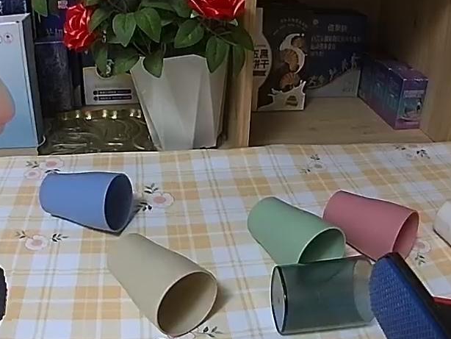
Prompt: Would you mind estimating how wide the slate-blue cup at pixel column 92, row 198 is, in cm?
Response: Roughly 6.5 cm.

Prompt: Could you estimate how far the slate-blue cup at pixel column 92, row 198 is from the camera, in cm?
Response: It's 51.2 cm away.

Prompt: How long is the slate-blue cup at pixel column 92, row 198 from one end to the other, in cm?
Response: 12.0 cm end to end.

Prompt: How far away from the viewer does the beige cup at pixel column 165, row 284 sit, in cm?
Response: The beige cup at pixel column 165, row 284 sits about 37.5 cm away.

